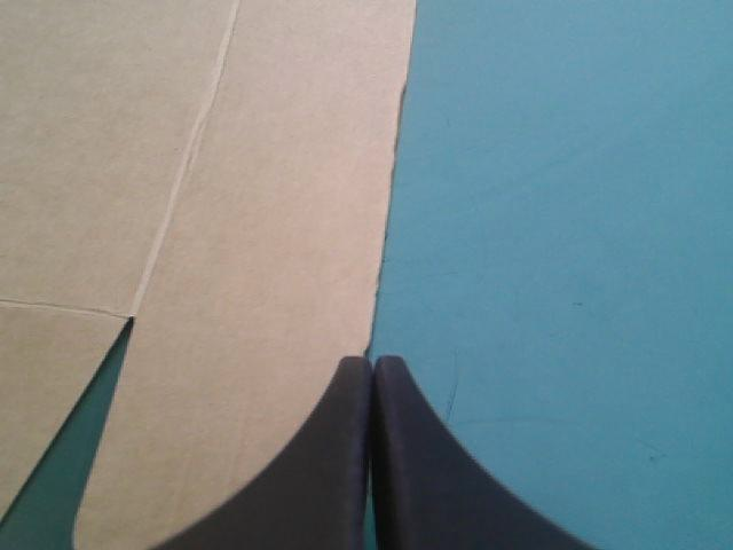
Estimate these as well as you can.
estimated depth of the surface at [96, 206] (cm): 24.6
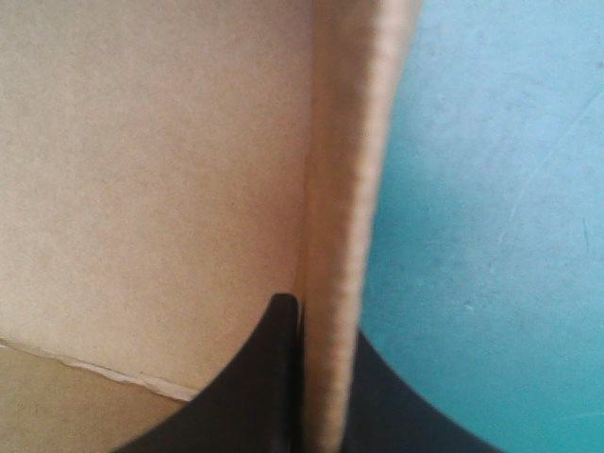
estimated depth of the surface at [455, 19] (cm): 15.9
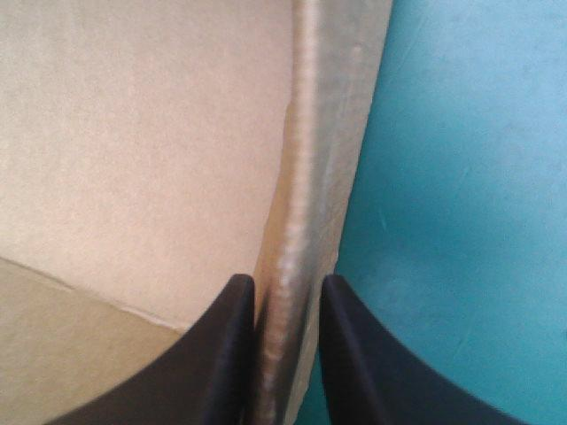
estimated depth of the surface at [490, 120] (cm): 16.2
